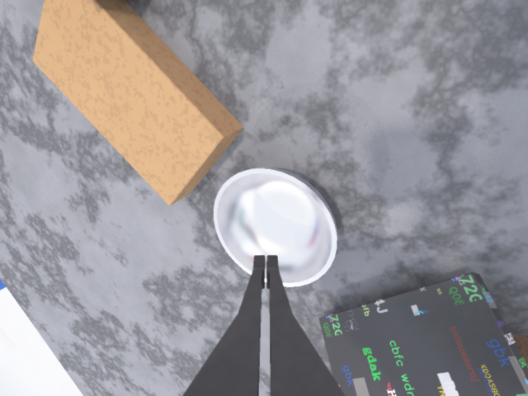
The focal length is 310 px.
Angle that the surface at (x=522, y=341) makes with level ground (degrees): 90°
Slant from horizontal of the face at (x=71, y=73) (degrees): 0°
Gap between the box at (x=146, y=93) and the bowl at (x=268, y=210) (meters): 0.02 m
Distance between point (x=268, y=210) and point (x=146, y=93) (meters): 0.12 m
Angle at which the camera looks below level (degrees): 55°
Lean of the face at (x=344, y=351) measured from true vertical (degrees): 48°
